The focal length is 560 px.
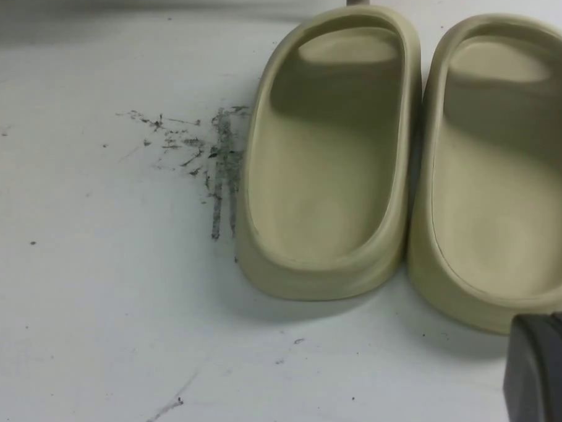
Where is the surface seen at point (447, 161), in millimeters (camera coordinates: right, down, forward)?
(90, -27, 296)

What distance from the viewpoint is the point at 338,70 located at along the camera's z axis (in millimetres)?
348

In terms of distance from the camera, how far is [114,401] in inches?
9.75

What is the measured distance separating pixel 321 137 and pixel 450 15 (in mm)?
238

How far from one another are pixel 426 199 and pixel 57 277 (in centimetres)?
19.4

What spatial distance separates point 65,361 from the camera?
0.27 m

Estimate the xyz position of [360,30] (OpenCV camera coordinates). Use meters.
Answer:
(0.048, -0.108, 0.338)

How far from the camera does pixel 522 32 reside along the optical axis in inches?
12.30

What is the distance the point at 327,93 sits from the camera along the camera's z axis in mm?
349

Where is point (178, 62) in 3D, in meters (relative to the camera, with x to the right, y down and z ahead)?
(-0.081, -0.119, 0.460)

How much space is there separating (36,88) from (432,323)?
337mm

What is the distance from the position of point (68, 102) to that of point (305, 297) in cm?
25.7

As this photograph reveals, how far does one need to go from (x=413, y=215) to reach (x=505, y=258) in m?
0.05

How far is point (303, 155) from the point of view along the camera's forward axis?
0.32 m

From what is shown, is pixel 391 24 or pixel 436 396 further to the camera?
pixel 391 24

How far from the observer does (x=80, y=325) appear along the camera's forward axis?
0.28 m

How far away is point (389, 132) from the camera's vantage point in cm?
31.2

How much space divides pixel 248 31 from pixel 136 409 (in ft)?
1.13

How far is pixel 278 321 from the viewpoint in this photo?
26.9 cm

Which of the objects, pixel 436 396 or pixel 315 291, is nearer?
pixel 436 396

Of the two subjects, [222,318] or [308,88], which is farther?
[308,88]

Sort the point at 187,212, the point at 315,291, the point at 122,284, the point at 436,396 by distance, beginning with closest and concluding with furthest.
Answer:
the point at 436,396, the point at 315,291, the point at 122,284, the point at 187,212

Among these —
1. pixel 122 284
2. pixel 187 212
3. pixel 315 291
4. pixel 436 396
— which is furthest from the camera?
pixel 187 212
